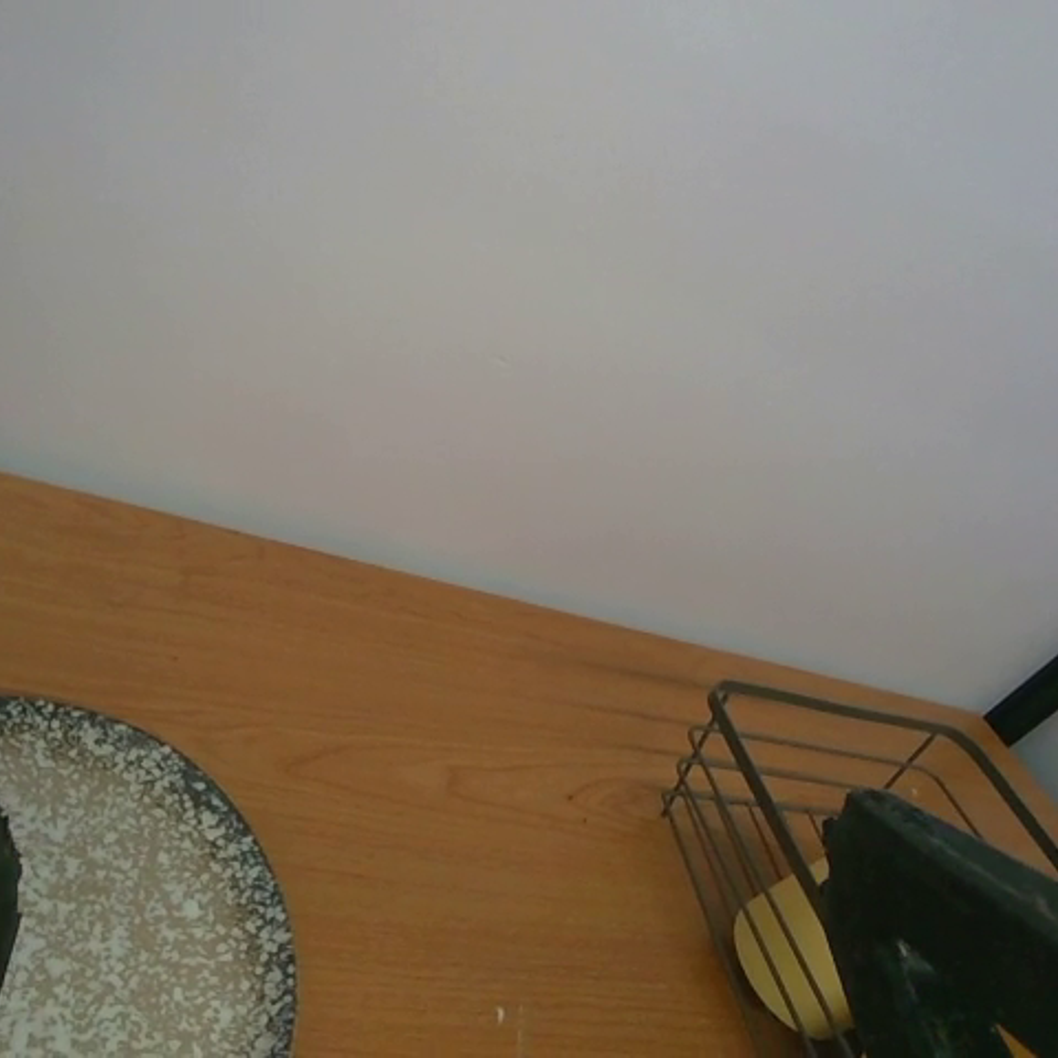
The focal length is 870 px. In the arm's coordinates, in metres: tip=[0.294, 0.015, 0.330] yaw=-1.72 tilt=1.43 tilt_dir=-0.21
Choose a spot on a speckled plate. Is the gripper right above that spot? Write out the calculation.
Speckled plate: at (102, 882)
Spot straight below the gripper: below the picture
Offset right in the picture ≈ -0.026 m
Offset up in the picture ≈ 0.181 m
Picture right, in the arm's axes = (cos(yaw), sin(yaw)) = (cos(-1.72), sin(-1.72)) = (-0.149, -0.989)
Picture up, in the arm's axes = (-sin(yaw), cos(yaw)) = (0.989, -0.149)
Move = offset right × picture right + offset up × picture up = -0.026 × (-0.149, -0.989) + 0.181 × (0.989, -0.149) = (0.183, -0.001) m
New position = tip + move = (0.294, 0.015) + (0.183, -0.001) = (0.477, 0.014) m
Length of the move = √(0.183² + (-0.001)²) = 0.183 m
Lined up (within 0.02 m)? 0.183 ≥ 0.02, so no
